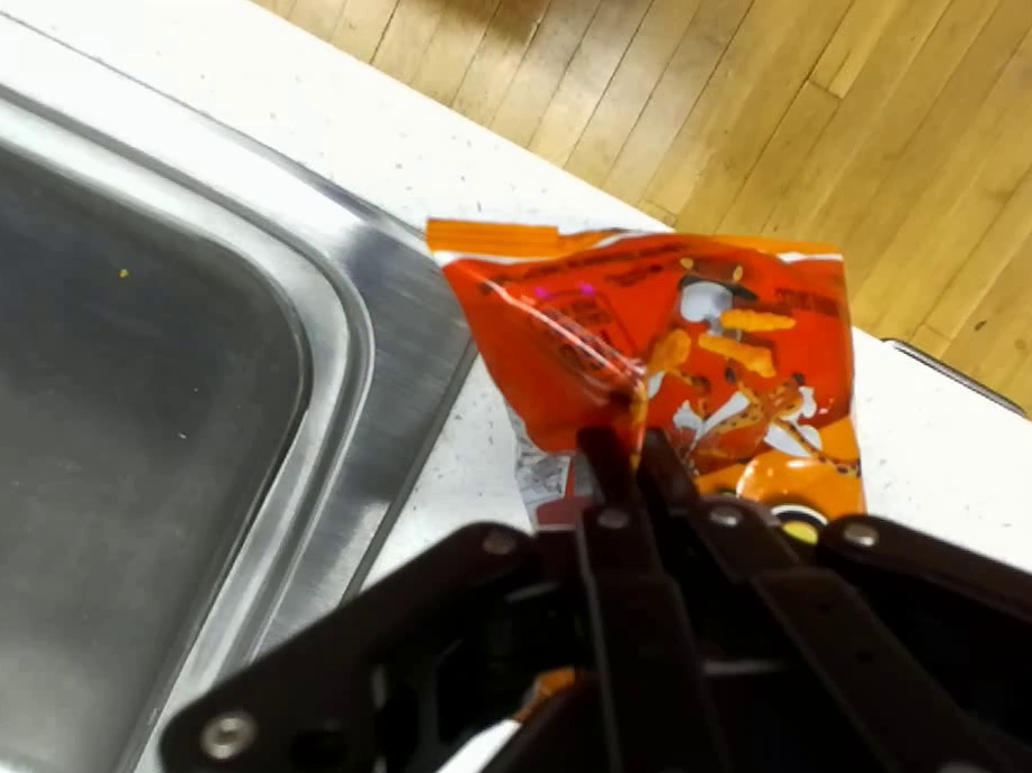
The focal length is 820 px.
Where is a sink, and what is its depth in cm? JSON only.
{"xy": [30, 381], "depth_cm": 43.6}
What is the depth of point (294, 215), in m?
0.288
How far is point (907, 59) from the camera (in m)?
1.127
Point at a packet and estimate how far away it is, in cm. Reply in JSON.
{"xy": [759, 337], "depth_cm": 17.1}
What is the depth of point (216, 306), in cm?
42.3
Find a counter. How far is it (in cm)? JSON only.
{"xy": [972, 504], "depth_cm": 34.2}
